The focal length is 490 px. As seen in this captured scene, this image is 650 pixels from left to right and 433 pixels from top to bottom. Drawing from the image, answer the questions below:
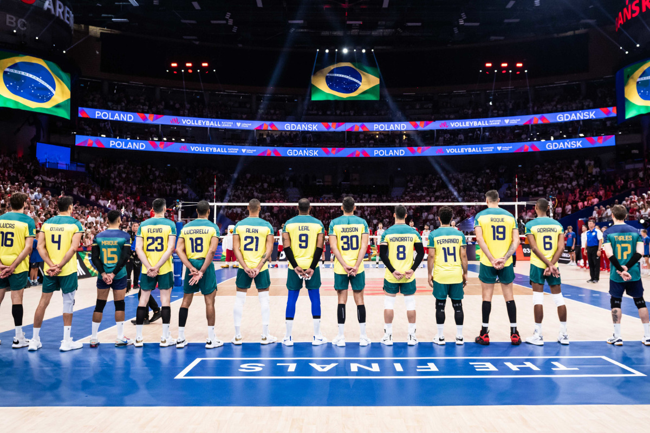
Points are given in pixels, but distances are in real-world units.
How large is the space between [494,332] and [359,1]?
2404cm

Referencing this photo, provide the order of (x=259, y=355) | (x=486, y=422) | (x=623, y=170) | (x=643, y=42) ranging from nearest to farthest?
(x=486, y=422), (x=259, y=355), (x=643, y=42), (x=623, y=170)

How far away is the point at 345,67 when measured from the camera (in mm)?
37125

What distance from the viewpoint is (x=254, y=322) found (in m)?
8.73

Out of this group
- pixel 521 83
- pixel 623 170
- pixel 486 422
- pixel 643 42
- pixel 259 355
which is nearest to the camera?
pixel 486 422

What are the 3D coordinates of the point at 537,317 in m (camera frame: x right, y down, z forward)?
(2.99, 1.43, 6.88)

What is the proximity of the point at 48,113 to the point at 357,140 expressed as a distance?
75.7 feet

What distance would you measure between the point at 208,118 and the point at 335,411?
3454 centimetres

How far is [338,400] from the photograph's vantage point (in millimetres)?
4613

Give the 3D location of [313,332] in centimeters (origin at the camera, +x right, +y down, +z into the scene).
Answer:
(-17, 172, 727)

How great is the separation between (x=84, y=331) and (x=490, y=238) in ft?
21.7

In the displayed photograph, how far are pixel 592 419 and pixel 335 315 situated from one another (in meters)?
5.59

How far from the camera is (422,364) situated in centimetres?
586

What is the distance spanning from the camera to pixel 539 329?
685 centimetres

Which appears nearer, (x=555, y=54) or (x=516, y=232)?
(x=516, y=232)

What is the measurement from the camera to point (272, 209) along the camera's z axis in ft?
117

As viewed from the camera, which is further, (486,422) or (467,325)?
(467,325)

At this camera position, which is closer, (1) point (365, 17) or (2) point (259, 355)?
(2) point (259, 355)

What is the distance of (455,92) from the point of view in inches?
1566

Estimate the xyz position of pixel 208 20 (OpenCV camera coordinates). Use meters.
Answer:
(-7.22, -12.20, 30.39)

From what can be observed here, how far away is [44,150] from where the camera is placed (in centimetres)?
3138

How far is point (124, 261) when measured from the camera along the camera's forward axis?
22.6 feet

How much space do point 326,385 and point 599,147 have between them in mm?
35665
